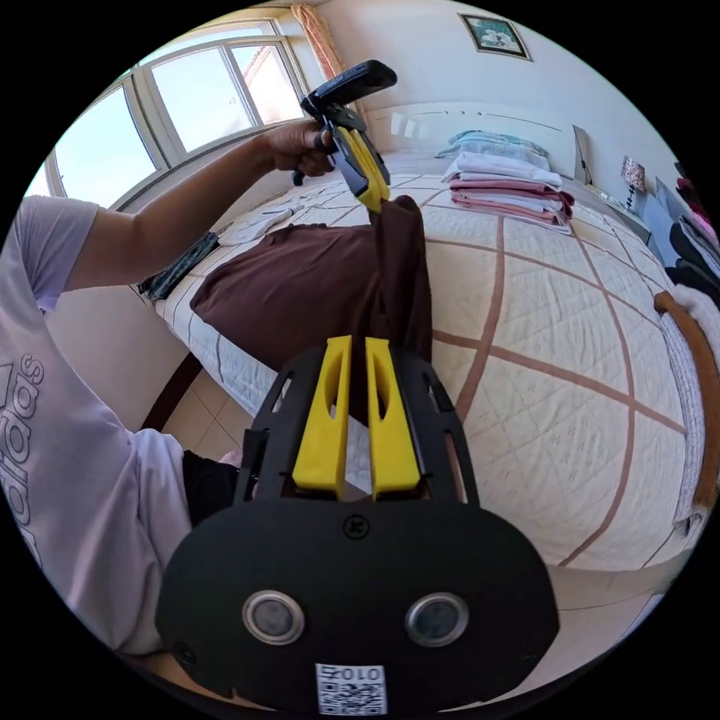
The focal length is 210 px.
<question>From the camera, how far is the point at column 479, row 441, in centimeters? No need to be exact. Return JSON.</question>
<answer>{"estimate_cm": 15}</answer>
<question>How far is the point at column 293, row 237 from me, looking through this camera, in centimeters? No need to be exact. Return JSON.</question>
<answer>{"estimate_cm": 44}</answer>
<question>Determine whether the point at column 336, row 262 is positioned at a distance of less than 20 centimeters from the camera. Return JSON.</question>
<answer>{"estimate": false}</answer>
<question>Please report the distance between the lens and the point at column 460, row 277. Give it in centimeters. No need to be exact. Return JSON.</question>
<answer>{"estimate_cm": 25}</answer>
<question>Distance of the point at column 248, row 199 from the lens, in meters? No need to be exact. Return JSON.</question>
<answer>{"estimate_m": 1.06}</answer>
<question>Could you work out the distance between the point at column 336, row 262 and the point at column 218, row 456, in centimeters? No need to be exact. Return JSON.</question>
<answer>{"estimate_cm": 111}</answer>
